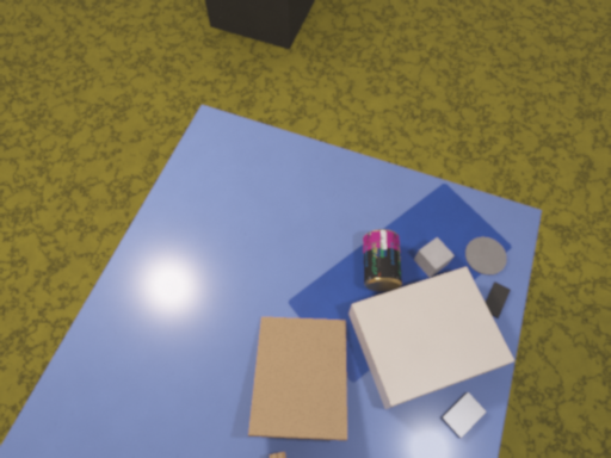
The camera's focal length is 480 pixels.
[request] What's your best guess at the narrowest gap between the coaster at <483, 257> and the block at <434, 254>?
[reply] ~43 mm
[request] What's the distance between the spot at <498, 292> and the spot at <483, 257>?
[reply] ~81 mm
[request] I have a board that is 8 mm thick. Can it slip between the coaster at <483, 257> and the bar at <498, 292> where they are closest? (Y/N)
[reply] Y
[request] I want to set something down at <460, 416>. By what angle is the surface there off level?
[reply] ~0°
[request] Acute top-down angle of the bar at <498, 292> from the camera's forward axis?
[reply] ~29°
